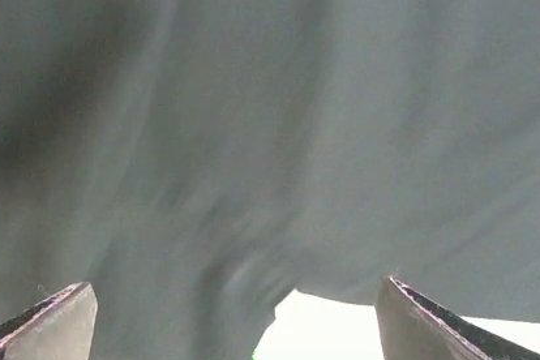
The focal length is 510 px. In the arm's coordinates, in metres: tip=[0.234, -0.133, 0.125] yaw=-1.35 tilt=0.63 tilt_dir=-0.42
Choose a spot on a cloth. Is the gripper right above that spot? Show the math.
Cloth: pixel (269, 112)
Going straight down, the gripper lands at: (137, 185)
Error right in the picture ~ 0.070 m
Error up in the picture ~ 0.030 m
Picture right, in the arm's axes = (cos(yaw), sin(yaw)) = (cos(-1.35), sin(-1.35)) = (0.219, -0.976)
Picture up, in the arm's axes = (-sin(yaw), cos(yaw)) = (0.976, 0.219)
Move = error right * picture right + error up * picture up = 0.070 * (0.219, -0.976) + 0.030 * (0.976, 0.219) = (0.045, -0.062) m
New position = tip + move = (0.234, -0.133) + (0.045, -0.062) = (0.279, -0.195) m
Distance to move = sqrt(0.045**2 + (-0.062)**2) = 0.077 m
Lined up (within 0.02 m)? 0.077 >= 0.02, so no
